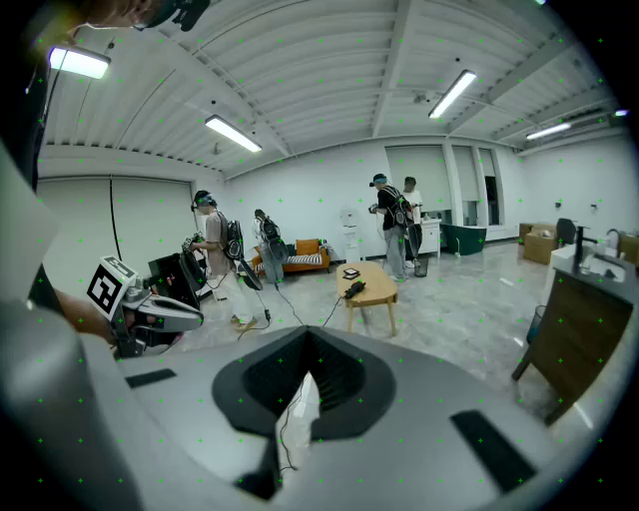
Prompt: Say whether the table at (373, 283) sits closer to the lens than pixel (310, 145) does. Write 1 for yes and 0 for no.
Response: 1

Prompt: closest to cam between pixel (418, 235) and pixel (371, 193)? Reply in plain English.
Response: Pixel (418, 235), I think.

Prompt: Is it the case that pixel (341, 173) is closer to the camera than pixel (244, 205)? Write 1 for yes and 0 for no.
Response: 1

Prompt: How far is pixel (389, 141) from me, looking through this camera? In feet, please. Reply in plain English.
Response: That's 8.6 feet.

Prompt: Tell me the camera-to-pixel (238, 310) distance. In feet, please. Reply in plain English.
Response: Estimated at 5.1 feet.

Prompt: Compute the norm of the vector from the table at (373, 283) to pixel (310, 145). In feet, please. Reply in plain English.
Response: It comes to 10.1 feet.

